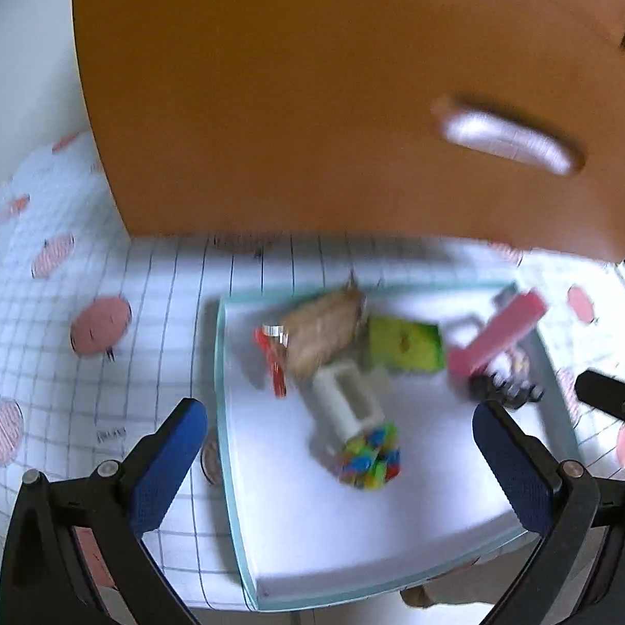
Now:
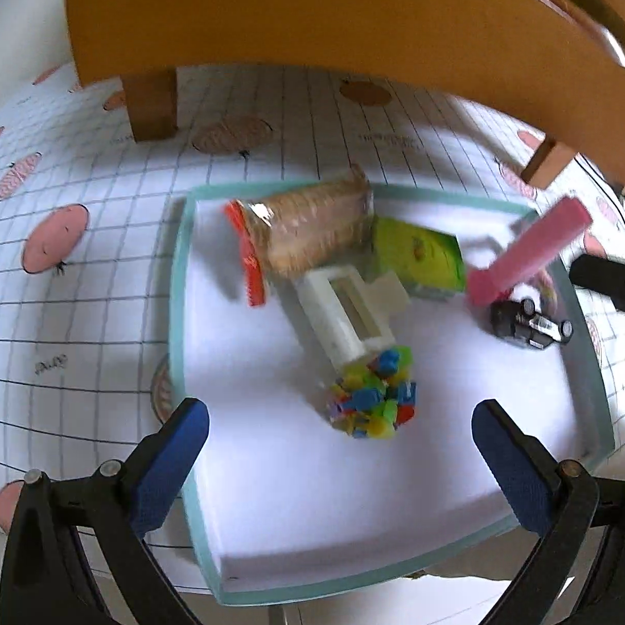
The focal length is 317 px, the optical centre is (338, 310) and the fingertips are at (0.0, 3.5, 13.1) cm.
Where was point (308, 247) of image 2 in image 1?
[317, 354]
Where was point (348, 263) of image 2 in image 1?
[349, 359]
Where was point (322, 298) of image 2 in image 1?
[329, 389]
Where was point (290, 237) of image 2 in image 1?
[302, 349]
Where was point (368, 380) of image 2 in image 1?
[364, 448]
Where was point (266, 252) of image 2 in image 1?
[286, 362]
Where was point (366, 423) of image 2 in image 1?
[363, 479]
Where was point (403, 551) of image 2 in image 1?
[399, 572]
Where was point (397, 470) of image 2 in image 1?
[390, 512]
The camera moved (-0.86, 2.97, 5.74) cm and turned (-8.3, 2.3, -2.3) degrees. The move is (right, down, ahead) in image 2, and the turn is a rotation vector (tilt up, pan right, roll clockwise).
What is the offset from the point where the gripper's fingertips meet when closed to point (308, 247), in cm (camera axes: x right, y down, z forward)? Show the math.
Same point in image 1: (317, 354)
Lens distortion: small
With the camera's turn undone = (317, 354) rotated by (8.3, -2.3, 2.3) degrees = (304, 307)
Parallax in y = 307 − 247 = 60 px
Pixels from centre = 307 − 310 = -3 px
Depth = (focal length × move down − pixels from centre × move ahead) ÷ parallax = (317 × 2.97 − (-3) × 5.74) ÷ 60 = (941.49 − (-17.22)) ÷ 60 = 958.71 ÷ 60 = 16.0 cm
Right of the camera = (x − centre x) × depth ÷ focal length = (308 − 338) × 16.0 ÷ 317 = -1.5 cm
Down from the camera = (y − centre y) × depth ÷ focal length = (247 − 310) × 16.0 ÷ 317 = -3.2 cm
Offset = (right, down, depth) − fingertips = (-1.5, -3.2, 16.0) − (0.0, 3.5, 13.1) = (-1.5, -6.7, 2.9) cm
Between the fingers? no
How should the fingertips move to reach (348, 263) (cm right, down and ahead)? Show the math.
Same point in image 1: (349, 359)
Lens distortion: small
With the camera's turn undone = (349, 359) rotated by (8.3, -2.3, 2.3) degrees = (335, 313)
Parallax in y = 313 − 263 = 50 px
Pixels from centre = 313 − 310 = 3 px
Depth = (focal length × move down − pixels from centre × move ahead) ÷ parallax = (317 × 2.97 − 3 × 5.74) ÷ 50 = (941.49 − 17.22) ÷ 50 = 924.27 ÷ 50 = 18.5 cm
Right of the camera = (x − centre x) × depth ÷ focal length = (348 − 338) × 18.5 ÷ 317 = 0.6 cm
Down from the camera = (y − centre y) × depth ÷ focal length = (263 − 310) × 18.5 ÷ 317 = -2.7 cm
Offset = (right, down, depth) − fingertips = (0.6, -2.7, 18.5) − (0.0, 3.5, 13.1) = (0.6, -6.2, 5.4) cm
Between the fingers? no
